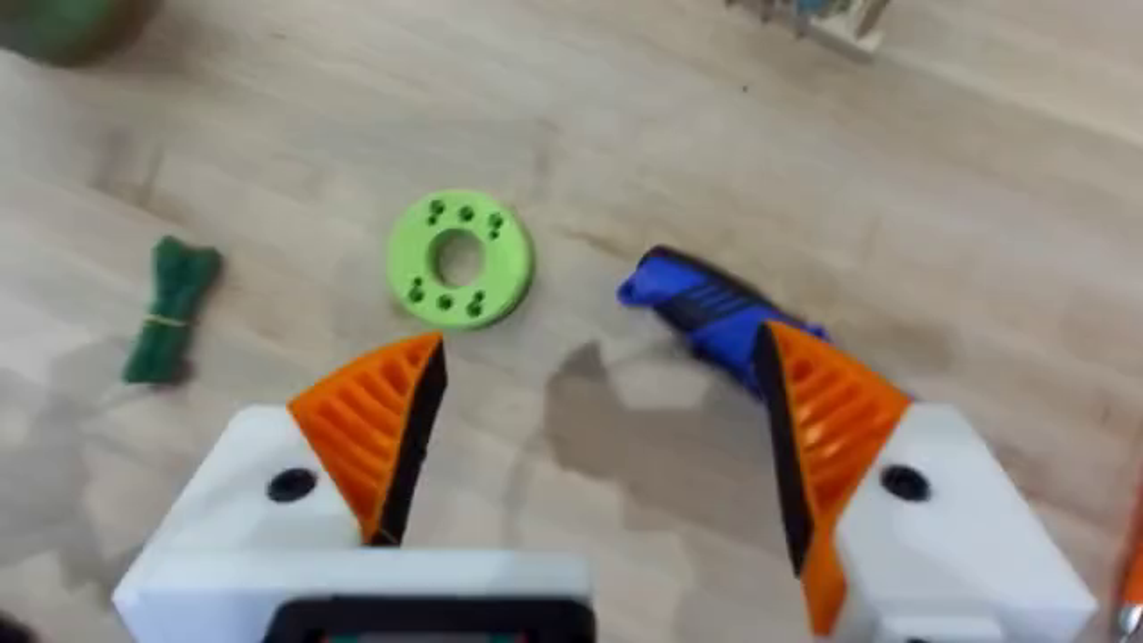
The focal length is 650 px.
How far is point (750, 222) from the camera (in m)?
0.414
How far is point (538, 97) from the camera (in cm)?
43.3
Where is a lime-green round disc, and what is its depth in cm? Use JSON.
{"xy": [454, 211], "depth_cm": 41.1}
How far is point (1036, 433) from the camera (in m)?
0.388
